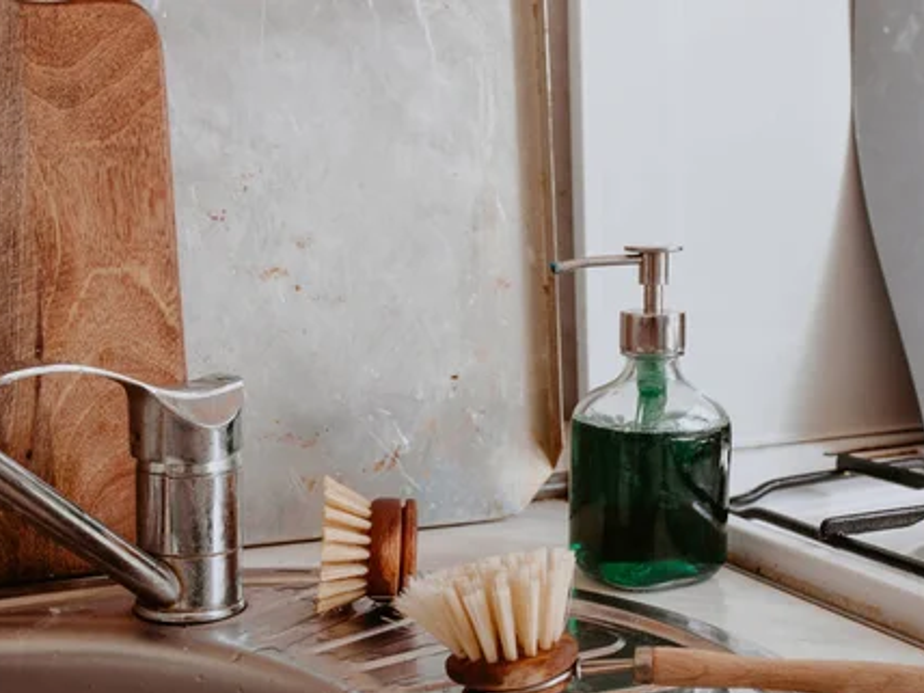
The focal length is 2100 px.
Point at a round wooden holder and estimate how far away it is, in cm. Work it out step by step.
Location: (514, 676)
Opposite edges: (454, 681), (573, 668)
Size in the image = sqrt((573 - 454)^2 + (681 - 668)^2) = 120 px
Actual size: about 5.3 cm
Distance from the camera = focal length * actual size / size in the image = 2100 * 5.3 / 120 = 92.8 cm
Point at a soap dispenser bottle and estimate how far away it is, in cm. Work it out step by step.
Location: (648, 450)
Opposite edges: (640, 247), (653, 588)
Size in the image = sqrt((653 - 640)^2 + (588 - 247)^2) = 341 px
Actual size: about 17.4 cm
Distance from the camera = focal length * actual size / size in the image = 2100 * 17.4 / 341 = 107.2 cm
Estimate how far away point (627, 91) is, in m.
1.24
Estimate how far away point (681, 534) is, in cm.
107.4
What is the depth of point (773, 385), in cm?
133.2
